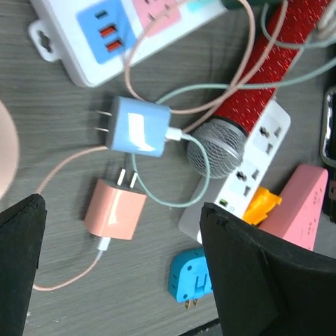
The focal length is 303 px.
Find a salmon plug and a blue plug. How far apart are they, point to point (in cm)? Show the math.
Salmon plug: at (114, 210), depth ≈ 24.6 cm
Blue plug: at (137, 126), depth ≈ 23.1 cm
Offset in the image plane ≈ 6.9 cm
Depth offset = 24.6 - 23.1 = 1.5 cm
Distance = √(offset in the image plane² + depth offset²) = √(6.9² + 1.5²) = 7.1 cm
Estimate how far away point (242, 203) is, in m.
0.31
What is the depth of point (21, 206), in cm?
12.4
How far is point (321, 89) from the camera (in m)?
0.38
